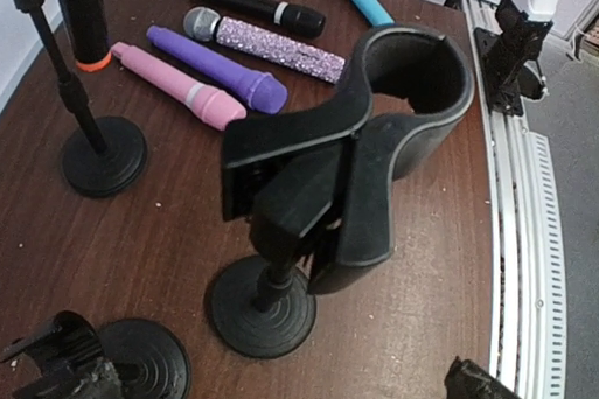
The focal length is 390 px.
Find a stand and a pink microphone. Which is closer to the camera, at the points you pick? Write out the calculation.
Stand: at (263, 312), depth ≈ 37.4 cm
Pink microphone: at (211, 103), depth ≈ 45.6 cm
Depths: 37.4 < 45.6
Answer: stand
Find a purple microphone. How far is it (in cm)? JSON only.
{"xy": [263, 93], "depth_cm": 47.1}
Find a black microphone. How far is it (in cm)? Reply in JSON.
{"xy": [299, 20], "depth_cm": 54.7}
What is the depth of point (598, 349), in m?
0.392
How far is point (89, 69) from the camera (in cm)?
30.0
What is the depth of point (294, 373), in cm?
36.7
